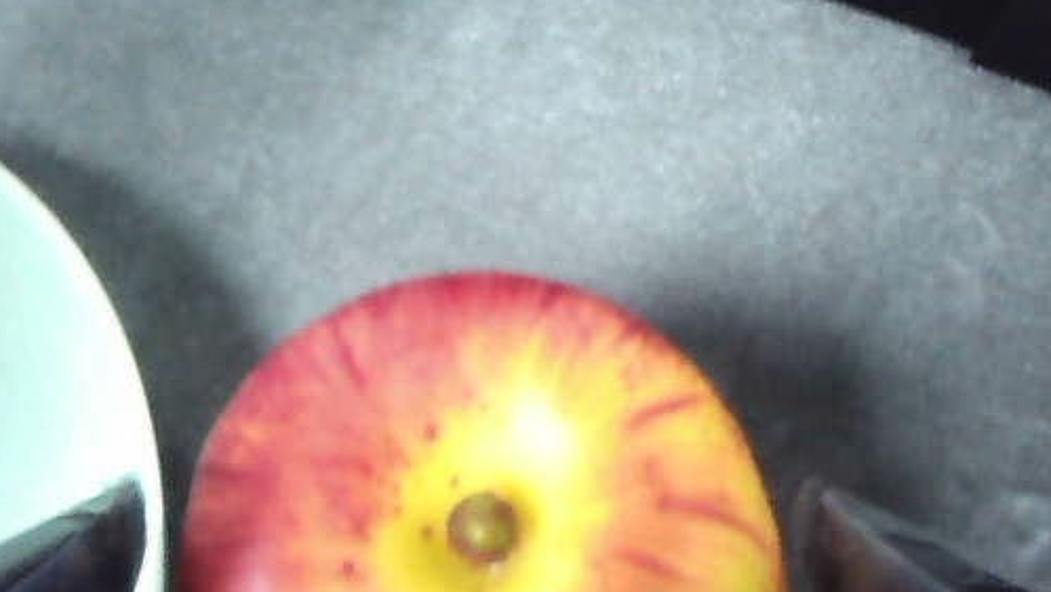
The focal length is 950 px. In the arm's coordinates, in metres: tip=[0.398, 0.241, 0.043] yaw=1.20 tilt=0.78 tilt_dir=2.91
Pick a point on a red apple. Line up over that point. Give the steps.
Red apple: at (630, 454)
Where the gripper would land: (477, 509)
Gap right in the image: about 0.020 m
Gap up in the image: about -0.003 m
Image right, in the arm's axes = (cos(yaw), sin(yaw)) = (cos(1.20), sin(1.20)) = (0.362, 0.932)
Image up, in the arm's axes = (-sin(yaw), cos(yaw)) = (-0.932, 0.362)
Move = gap right * image right + gap up * image up = 0.020 * (0.362, 0.932) + (-0.003) * (-0.932, 0.362) = (0.010, 0.018) m
New position = tip + move = (0.398, 0.241) + (0.010, 0.018) = (0.408, 0.259) m
Length of the move = sqrt(0.010^2 + 0.018^2) = 0.021 m
Lined up to begin with (within 0.02 m)? 0.021 >= 0.02, so no
